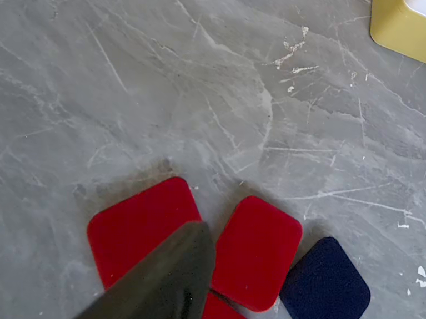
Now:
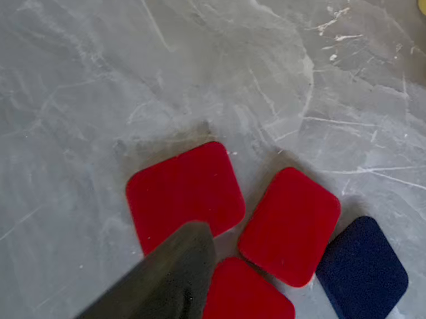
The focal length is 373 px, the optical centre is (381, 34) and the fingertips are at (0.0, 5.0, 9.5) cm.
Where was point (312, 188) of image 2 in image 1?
[274, 215]
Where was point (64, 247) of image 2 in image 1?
[22, 295]
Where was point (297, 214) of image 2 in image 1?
[260, 241]
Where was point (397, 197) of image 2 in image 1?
[357, 217]
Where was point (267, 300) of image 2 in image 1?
out of view
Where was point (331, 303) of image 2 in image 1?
out of view
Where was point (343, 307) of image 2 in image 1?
out of view
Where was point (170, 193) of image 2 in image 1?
[132, 231]
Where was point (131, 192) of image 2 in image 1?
[92, 234]
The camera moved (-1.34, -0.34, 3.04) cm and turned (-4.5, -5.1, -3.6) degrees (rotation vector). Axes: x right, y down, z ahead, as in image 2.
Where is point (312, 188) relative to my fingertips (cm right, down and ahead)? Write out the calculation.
Same point in image 1: (274, 215)
Lens distortion: small, but non-square pixels can throw off triangulation
Depth ≈ 26.9 cm
Right of the camera ≈ -5.0 cm
Down from the camera ≈ 10.5 cm
Offset = (right, down, depth) - fingertips = (-5.0, 10.5, 26.9) - (0.0, 5.0, 9.5) = (-5.0, 5.5, 17.4) cm
Would the fingertips close on that exact spot? no
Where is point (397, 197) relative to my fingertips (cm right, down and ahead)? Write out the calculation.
Same point in image 1: (357, 217)
Lens distortion: small, but non-square pixels can throw off triangulation
Depth ≈ 32.1 cm
Right of the camera ≈ 1.3 cm
Down from the camera ≈ 13.2 cm
Offset = (right, down, depth) - fingertips = (1.3, 13.2, 32.1) - (0.0, 5.0, 9.5) = (1.3, 8.2, 22.6) cm
Would the fingertips close on that exact spot? no
